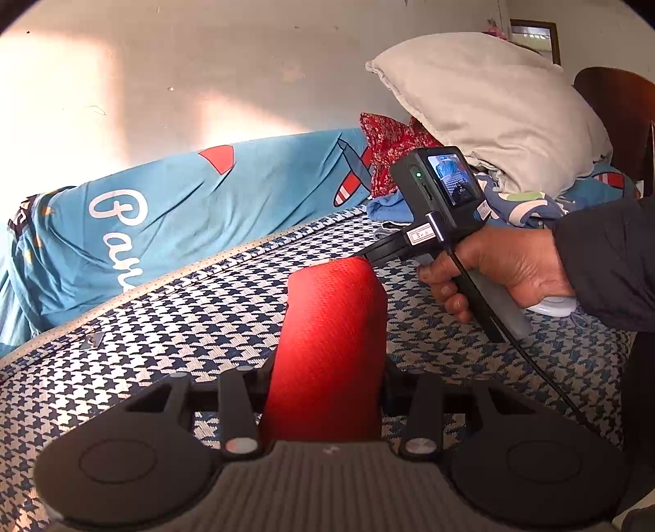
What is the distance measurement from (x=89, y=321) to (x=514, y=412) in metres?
0.433

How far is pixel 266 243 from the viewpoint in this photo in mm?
469

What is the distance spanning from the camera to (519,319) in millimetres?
228

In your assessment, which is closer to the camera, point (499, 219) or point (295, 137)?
point (499, 219)

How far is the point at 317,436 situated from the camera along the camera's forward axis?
0.082 meters

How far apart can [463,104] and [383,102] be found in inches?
16.85

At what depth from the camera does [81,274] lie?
1.008 ft

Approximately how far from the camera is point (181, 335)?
0.295 m

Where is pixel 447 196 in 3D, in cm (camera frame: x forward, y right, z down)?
(21.6, 9.0, -6.6)

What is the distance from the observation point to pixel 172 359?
0.869ft

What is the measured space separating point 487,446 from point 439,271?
0.212 meters

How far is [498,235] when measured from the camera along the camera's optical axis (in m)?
0.218

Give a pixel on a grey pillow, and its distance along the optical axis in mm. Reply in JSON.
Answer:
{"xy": [491, 115], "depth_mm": 332}

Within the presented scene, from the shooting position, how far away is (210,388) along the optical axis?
0.089m

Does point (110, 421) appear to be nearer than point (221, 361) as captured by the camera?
Yes

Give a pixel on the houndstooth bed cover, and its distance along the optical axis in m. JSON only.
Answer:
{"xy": [172, 327], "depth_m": 0.305}

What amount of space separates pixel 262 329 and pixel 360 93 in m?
0.647

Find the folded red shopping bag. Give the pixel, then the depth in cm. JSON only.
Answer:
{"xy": [332, 340], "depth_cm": 9.5}

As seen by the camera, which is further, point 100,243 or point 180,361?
point 100,243

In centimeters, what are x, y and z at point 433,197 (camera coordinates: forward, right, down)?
(21.6, 7.8, -6.4)
